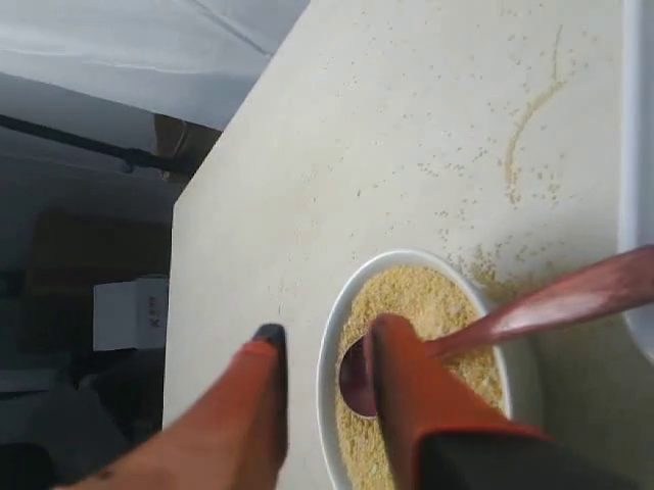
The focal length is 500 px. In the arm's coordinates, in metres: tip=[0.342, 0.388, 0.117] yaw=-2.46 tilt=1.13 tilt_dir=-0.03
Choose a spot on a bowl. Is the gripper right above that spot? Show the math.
Bowl: pixel (518, 373)
Where the gripper would land: (627, 370)
Offset right in the picture ≈ -0.019 m
Offset up in the picture ≈ -0.001 m
Picture right, in the arm's axes = (cos(yaw), sin(yaw)) = (cos(-2.46), sin(-2.46)) = (-0.777, -0.630)
Picture up, in the arm's axes = (-sin(yaw), cos(yaw)) = (0.630, -0.777)
Move = offset right · picture right + offset up · picture up = -0.019 · (-0.777, -0.630) + (-0.001) · (0.630, -0.777) = (0.014, 0.013) m
Target = tip + move = (0.342, 0.388) + (0.014, 0.013) = (0.356, 0.401) m
Distance to move = √(0.014² + 0.013²) = 0.019 m
Lined up (within 0.02 m)? 0.019 < 0.02, so yes
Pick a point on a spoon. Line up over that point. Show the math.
Spoon: pixel (614, 285)
Where the gripper would land: (627, 370)
Offset right in the picture ≈ 0.032 m (measured in the arm's xy plane; from this camera angle, the point appears left of the landing spot)
Offset up in the picture ≈ 0.023 m
Picture right, in the arm's axes = (cos(yaw), sin(yaw)) = (cos(-2.46), sin(-2.46)) = (-0.777, -0.630)
Picture up, in the arm's axes = (-sin(yaw), cos(yaw)) = (0.630, -0.777)
Move = offset right · picture right + offset up · picture up = 0.032 · (-0.777, -0.630) + 0.023 · (0.630, -0.777) = (-0.010, -0.038) m
Target = tip + move = (0.342, 0.388) + (-0.010, -0.038) = (0.332, 0.350) m
Distance to move = √((-0.010)² + (-0.038)²) = 0.039 m
Lined up to begin with (within 0.02 m)? 0.039 ≥ 0.02, so no
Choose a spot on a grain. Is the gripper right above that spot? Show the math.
Grain: pixel (412, 291)
Where the gripper would land: (627, 370)
Offset right in the picture ≈ -0.069 m
Offset up in the picture ≈ 0.034 m
Picture right, in the arm's axes = (cos(yaw), sin(yaw)) = (cos(-2.46), sin(-2.46)) = (-0.777, -0.630)
Picture up, in the arm's axes = (-sin(yaw), cos(yaw)) = (0.630, -0.777)
Move = offset right · picture right + offset up · picture up = -0.069 · (-0.777, -0.630) + 0.034 · (0.630, -0.777) = (0.075, 0.017) m
Target = tip + move = (0.342, 0.388) + (0.075, 0.017) = (0.417, 0.405) m
Distance to move = √(0.075² + 0.017²) = 0.077 m
Lined up (within 0.02 m)? 0.077 ≥ 0.02, so no
